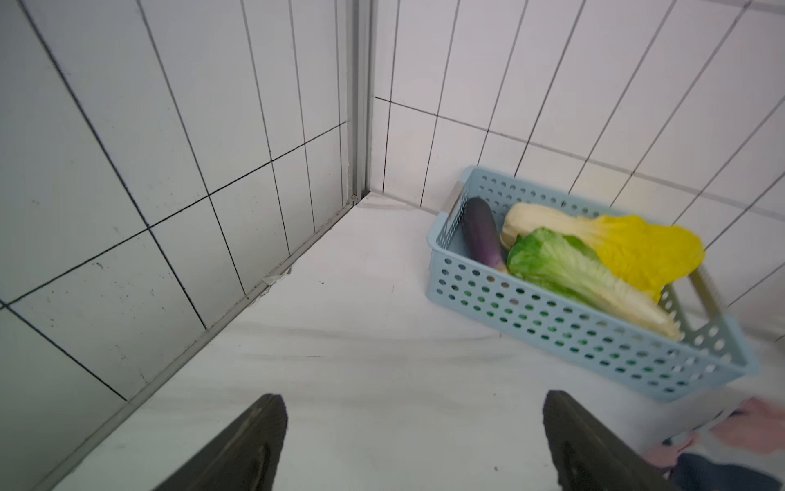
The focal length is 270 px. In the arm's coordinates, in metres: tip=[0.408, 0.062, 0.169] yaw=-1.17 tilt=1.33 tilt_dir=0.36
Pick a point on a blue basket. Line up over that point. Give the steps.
Blue basket: at (669, 369)
Spot straight below the gripper: below the picture
Gap right in the picture ≈ 0.263 m
Gap up in the picture ≈ 0.078 m
Picture right, in the arm's axes = (cos(yaw), sin(yaw)) = (cos(-1.17), sin(-1.17)) = (0.390, -0.921)
Picture up, in the arm's axes = (-sin(yaw), cos(yaw)) = (0.921, 0.390)
Move = gap right · picture right + gap up · picture up = 0.263 · (0.390, -0.921) + 0.078 · (0.921, 0.390) = (0.174, -0.212) m
Goal = tip + move = (0.408, 0.062) + (0.174, -0.212) = (0.582, -0.150) m
Length of the move = √(0.174² + (-0.212)²) = 0.274 m
Already lined up (within 0.02 m)? 0.274 ≥ 0.02, so no
